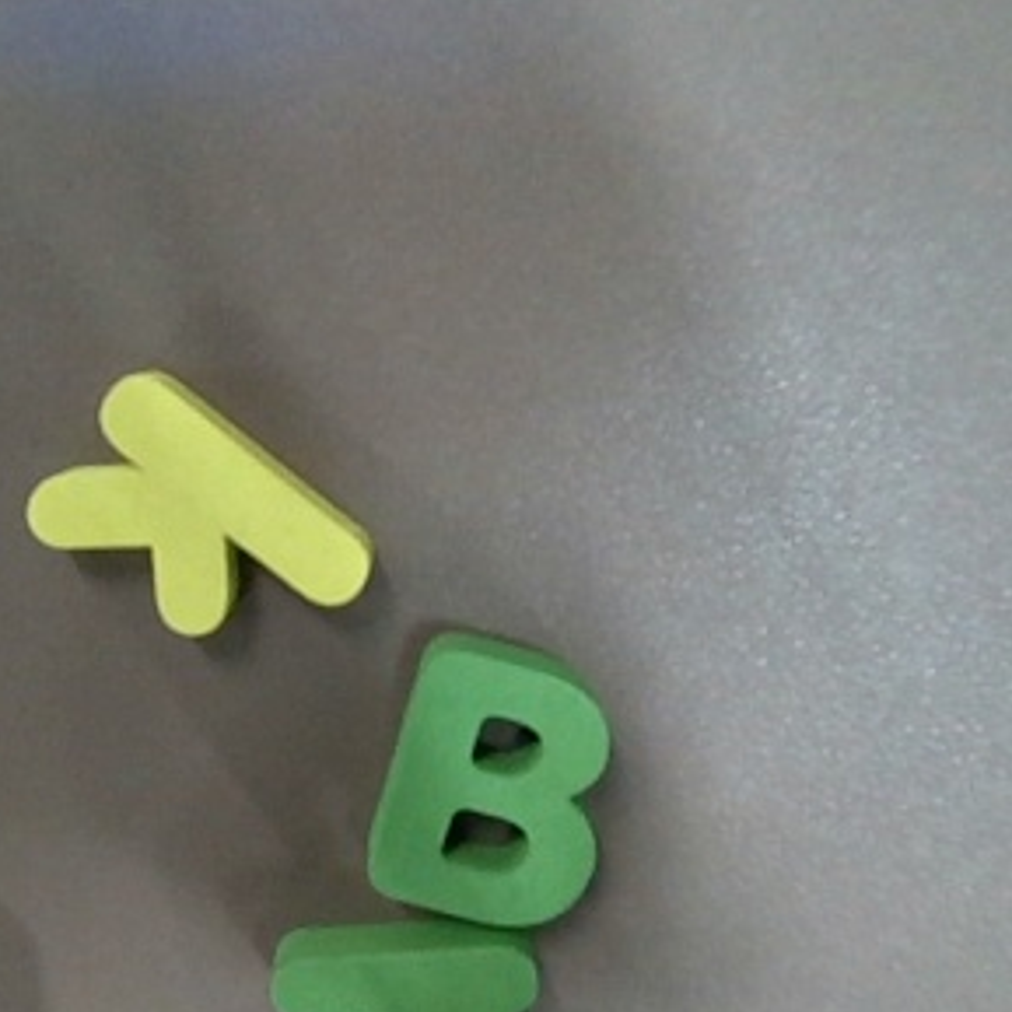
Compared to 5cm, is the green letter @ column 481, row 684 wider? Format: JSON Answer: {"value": false}
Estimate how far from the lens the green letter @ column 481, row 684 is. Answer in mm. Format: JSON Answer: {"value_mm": 149}
